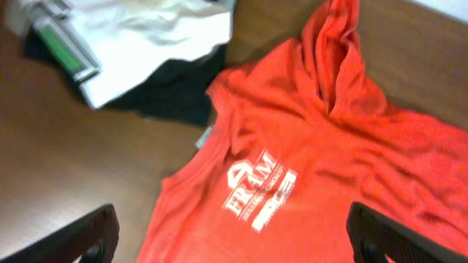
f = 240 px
Operator: When the orange cloth at (314, 148) is dragged toward the photo's centre, which side of it trails, right or left?
Robot: Right
Operator: In which direction, left or right, would the orange cloth at (314, 148) travel across the frame if it were taken away from the middle?
Robot: Right
